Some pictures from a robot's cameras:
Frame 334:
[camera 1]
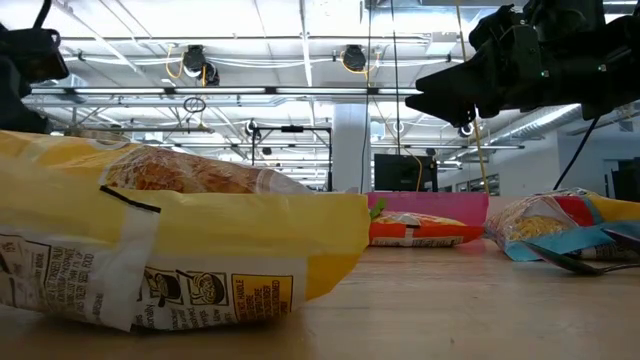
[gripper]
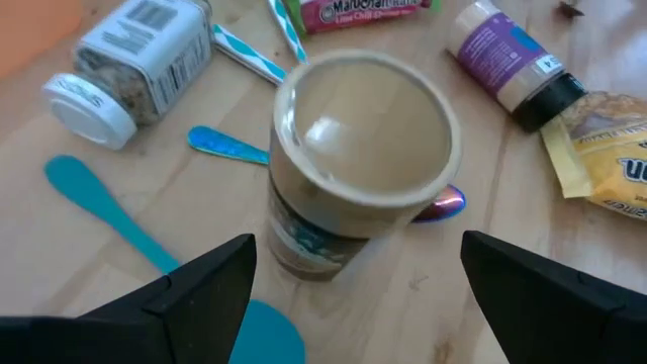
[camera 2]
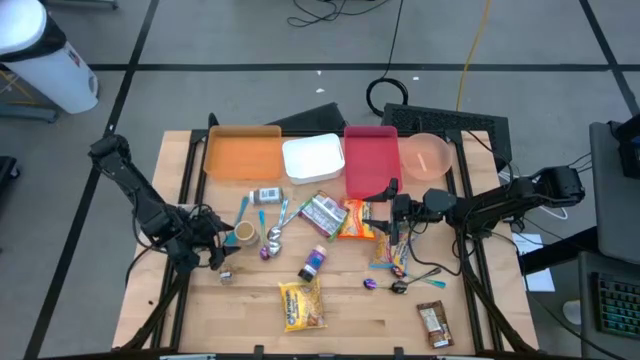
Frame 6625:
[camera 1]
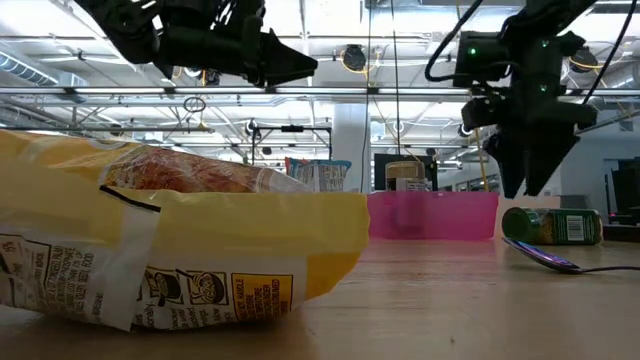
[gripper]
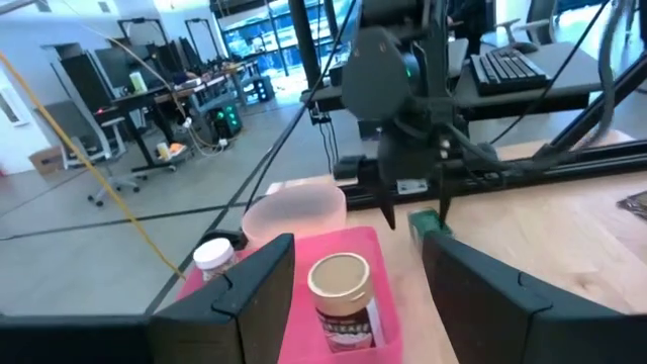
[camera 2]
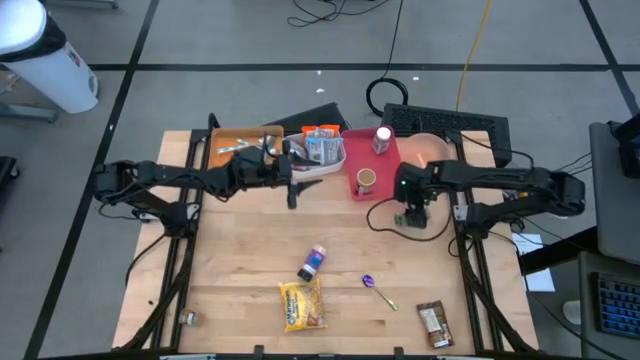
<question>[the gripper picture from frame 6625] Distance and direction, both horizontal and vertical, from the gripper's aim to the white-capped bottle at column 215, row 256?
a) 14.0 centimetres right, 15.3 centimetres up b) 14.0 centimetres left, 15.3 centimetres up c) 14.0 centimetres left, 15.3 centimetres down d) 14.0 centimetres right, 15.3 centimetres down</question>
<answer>c) 14.0 centimetres left, 15.3 centimetres down</answer>
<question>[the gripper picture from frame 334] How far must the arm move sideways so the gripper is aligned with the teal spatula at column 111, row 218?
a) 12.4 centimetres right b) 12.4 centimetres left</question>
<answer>b) 12.4 centimetres left</answer>
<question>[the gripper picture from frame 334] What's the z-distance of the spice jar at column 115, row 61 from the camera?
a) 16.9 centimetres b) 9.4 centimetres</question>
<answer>a) 16.9 centimetres</answer>
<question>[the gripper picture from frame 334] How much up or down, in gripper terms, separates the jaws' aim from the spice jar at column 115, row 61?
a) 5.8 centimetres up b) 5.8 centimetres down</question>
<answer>a) 5.8 centimetres up</answer>
